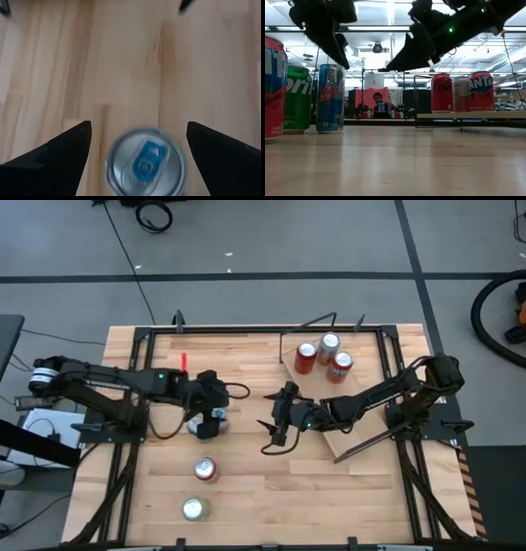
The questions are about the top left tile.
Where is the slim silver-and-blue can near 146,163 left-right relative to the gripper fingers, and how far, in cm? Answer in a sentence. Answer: The lateral shift required before the jaws line up with the slim silver-and-blue can near 146,163 is 0.3 centimeters to the right.
